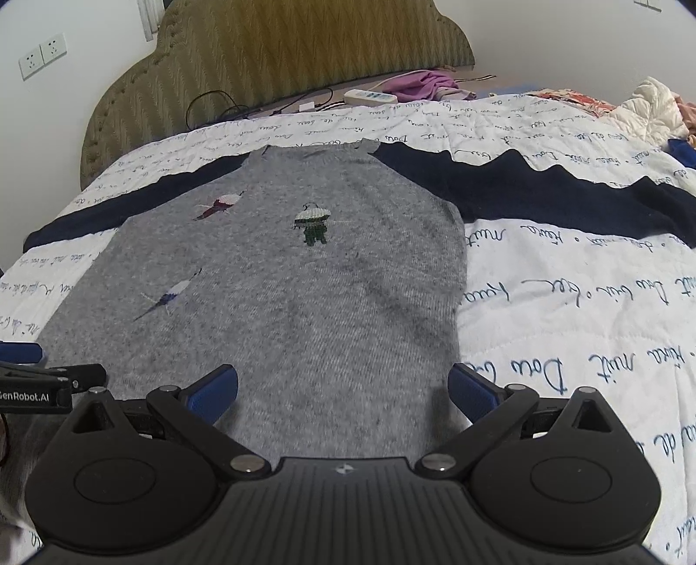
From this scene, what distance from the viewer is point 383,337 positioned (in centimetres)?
19.4

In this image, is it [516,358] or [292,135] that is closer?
[516,358]

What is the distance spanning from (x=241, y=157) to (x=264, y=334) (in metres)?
0.377

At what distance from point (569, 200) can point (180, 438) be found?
371 millimetres

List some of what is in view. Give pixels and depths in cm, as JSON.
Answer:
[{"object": "power strip", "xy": [369, 97], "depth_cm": 80.7}, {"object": "olive padded headboard", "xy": [282, 51], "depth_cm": 94.1}, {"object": "purple cloth", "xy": [417, 83], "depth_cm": 80.5}, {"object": "white quilt", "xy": [566, 304], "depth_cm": 18.7}]

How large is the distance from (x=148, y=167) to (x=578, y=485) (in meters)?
0.784

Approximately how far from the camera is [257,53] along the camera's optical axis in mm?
891

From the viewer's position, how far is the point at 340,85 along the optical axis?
3.796 ft

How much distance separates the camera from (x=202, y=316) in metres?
0.230

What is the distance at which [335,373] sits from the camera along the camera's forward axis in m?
0.180

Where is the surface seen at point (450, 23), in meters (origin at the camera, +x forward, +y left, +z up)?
(1.292, -0.587, 1.515)

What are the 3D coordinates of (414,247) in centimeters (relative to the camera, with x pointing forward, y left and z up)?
(25.3, -5.4, 3.6)

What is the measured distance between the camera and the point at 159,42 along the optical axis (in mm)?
669

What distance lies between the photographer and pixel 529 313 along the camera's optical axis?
0.188 metres

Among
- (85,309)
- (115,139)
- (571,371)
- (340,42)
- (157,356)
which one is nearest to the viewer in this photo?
(571,371)

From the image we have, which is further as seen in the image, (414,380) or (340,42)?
(340,42)

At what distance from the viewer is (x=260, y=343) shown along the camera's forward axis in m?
0.206

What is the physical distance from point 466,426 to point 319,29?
4.510 ft
